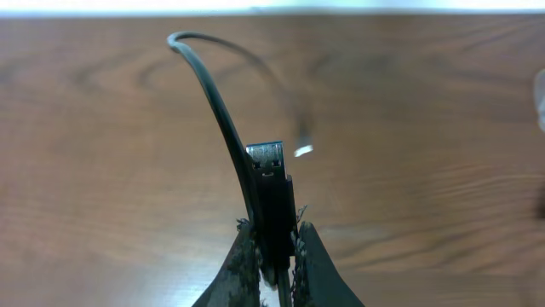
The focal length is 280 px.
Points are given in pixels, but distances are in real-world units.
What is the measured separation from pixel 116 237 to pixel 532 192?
21.25 inches

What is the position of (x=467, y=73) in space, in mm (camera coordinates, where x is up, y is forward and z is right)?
(107, 375, 270)

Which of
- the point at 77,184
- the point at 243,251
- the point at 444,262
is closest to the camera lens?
the point at 243,251

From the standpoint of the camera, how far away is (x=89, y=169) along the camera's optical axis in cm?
37.0

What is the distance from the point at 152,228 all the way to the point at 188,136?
0.129 metres

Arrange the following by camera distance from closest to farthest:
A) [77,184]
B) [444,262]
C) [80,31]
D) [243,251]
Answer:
[243,251], [444,262], [77,184], [80,31]

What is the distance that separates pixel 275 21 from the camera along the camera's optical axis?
39.2 centimetres

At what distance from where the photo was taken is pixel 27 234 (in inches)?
14.19

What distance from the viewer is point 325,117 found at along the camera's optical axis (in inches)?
14.63

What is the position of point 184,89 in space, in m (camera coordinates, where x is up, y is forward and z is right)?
(0.087, 0.382, -0.118)

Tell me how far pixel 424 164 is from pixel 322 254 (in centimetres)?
34.4

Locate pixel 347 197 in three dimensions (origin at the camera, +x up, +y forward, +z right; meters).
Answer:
(-0.058, 0.356, 0.100)

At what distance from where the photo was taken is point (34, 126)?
381mm

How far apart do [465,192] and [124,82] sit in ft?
1.578

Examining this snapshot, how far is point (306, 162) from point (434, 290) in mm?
223

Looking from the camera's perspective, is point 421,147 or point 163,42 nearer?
point 421,147

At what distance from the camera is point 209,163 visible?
36.7cm

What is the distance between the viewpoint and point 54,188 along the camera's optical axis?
0.368 m

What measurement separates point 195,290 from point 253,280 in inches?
12.63

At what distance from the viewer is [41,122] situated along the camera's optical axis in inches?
15.00

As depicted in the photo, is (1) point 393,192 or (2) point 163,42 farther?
(2) point 163,42

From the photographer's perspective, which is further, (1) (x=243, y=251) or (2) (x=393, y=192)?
(2) (x=393, y=192)

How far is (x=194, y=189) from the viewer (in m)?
0.363
